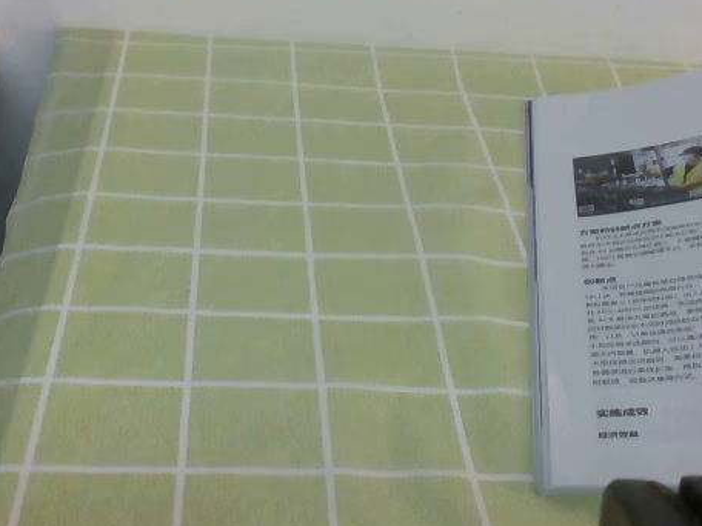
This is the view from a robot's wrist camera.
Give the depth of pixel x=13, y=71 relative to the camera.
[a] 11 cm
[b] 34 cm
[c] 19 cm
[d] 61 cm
[d]
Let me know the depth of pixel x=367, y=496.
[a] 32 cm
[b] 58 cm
[a]
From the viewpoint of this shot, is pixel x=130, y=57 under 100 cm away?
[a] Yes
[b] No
[a]
